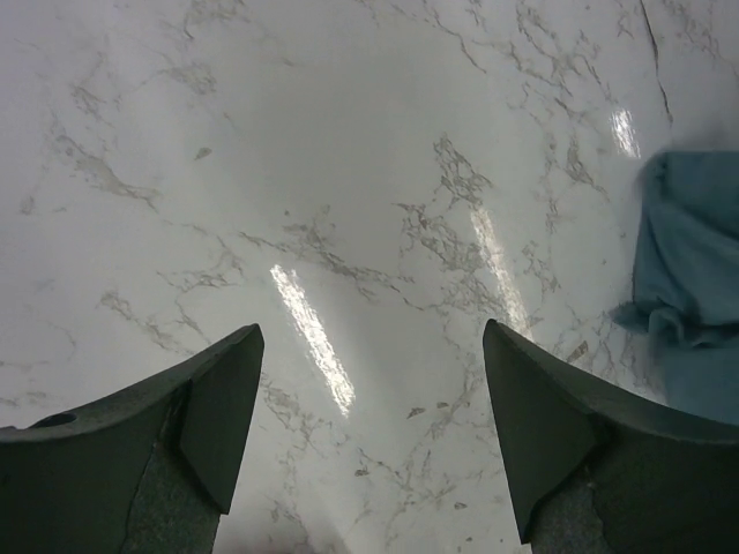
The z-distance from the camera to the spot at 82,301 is 29 centimeters.
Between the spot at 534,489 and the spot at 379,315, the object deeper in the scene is the spot at 379,315.
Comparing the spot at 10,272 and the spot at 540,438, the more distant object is the spot at 10,272.
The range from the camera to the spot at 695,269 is 31 centimeters.
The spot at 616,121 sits 30 centimeters from the camera.
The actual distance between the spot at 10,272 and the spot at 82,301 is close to 4 centimeters.
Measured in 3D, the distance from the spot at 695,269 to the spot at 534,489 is 28 centimeters.
